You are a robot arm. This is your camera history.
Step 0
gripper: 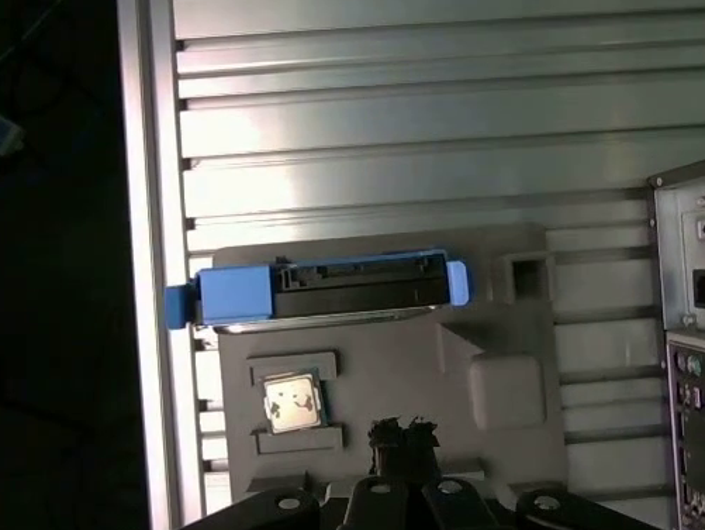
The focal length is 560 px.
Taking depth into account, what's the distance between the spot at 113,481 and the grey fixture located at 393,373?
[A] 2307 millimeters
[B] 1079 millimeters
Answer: [B] 1079 millimeters
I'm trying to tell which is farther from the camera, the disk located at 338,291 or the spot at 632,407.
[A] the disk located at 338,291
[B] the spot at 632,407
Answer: [B] the spot at 632,407
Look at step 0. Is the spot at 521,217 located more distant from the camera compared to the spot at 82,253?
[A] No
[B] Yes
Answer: [A] No
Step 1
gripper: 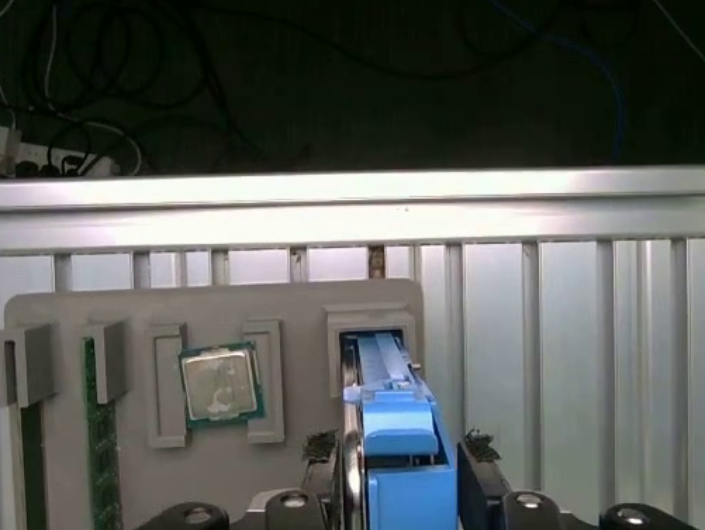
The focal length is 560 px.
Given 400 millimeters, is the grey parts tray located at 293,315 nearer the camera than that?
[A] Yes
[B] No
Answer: [A] Yes
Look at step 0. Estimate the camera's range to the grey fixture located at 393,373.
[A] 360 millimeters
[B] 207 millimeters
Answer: [A] 360 millimeters
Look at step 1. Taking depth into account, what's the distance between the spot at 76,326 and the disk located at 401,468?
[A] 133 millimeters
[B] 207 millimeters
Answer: [B] 207 millimeters
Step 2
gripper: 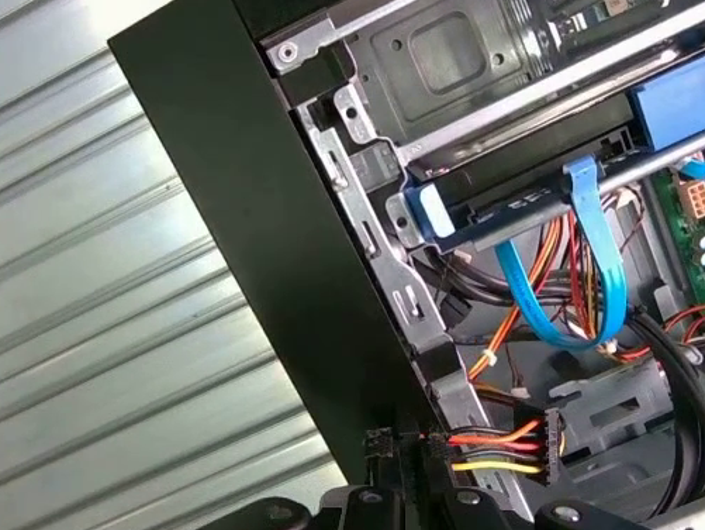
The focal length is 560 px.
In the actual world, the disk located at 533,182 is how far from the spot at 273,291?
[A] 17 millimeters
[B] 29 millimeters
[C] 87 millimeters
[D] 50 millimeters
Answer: [C] 87 millimeters
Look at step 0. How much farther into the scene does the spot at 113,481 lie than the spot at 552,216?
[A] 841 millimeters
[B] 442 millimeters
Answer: [A] 841 millimeters
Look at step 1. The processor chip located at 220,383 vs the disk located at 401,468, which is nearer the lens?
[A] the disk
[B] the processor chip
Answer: [A] the disk
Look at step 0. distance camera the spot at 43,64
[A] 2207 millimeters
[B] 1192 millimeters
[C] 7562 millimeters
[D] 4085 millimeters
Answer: [B] 1192 millimeters
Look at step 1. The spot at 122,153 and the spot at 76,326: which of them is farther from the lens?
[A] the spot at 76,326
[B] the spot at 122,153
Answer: [B] the spot at 122,153
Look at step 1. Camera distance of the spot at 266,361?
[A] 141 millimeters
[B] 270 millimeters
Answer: [B] 270 millimeters
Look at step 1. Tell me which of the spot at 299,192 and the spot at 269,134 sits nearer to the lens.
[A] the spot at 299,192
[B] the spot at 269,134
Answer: [A] the spot at 299,192
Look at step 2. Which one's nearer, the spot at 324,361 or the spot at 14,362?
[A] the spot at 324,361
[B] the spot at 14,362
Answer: [A] the spot at 324,361
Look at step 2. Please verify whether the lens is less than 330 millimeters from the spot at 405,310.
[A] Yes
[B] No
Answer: [A] Yes
